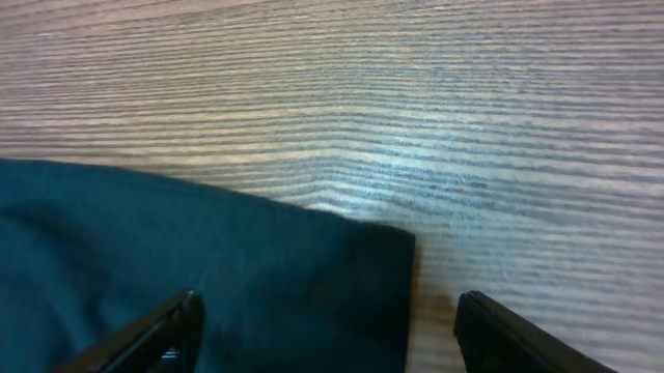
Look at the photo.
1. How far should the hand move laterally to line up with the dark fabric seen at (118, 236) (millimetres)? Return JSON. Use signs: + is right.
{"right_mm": -100}
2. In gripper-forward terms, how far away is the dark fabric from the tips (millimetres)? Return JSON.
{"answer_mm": 61}
